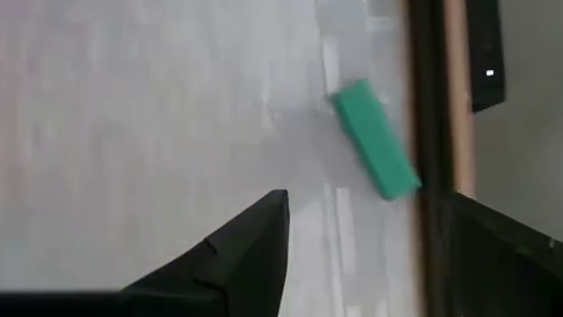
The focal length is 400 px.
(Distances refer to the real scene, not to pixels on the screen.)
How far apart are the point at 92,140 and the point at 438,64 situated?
0.23 m

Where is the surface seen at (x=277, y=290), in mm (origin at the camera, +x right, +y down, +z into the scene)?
(-1, 30, 91)

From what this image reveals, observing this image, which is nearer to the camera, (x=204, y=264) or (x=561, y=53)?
(x=204, y=264)

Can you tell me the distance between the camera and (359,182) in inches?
10.46

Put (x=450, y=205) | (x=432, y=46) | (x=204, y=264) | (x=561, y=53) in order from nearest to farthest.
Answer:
(x=204, y=264), (x=450, y=205), (x=432, y=46), (x=561, y=53)

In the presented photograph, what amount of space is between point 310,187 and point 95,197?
0.14m

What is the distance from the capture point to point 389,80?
0.26 m

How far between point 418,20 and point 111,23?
0.651 feet

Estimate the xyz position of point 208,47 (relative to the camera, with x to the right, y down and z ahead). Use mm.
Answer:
(-47, -73, 263)

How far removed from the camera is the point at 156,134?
10.52 inches

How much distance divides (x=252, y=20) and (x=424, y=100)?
4.89 inches

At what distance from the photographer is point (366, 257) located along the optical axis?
269 mm

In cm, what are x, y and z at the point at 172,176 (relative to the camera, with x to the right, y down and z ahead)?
(-7.0, 1.1, 26.9)

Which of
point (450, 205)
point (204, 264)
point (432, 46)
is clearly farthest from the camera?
point (432, 46)

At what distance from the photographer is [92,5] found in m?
0.26

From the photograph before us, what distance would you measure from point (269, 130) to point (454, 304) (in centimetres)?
16.8

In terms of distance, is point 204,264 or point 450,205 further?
point 450,205

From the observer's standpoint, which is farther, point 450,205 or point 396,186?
point 396,186

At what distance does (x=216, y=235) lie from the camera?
79mm

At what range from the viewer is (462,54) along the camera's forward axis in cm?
24.9

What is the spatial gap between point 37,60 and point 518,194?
1309 millimetres

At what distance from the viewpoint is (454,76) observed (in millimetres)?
246

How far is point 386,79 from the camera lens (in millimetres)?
260
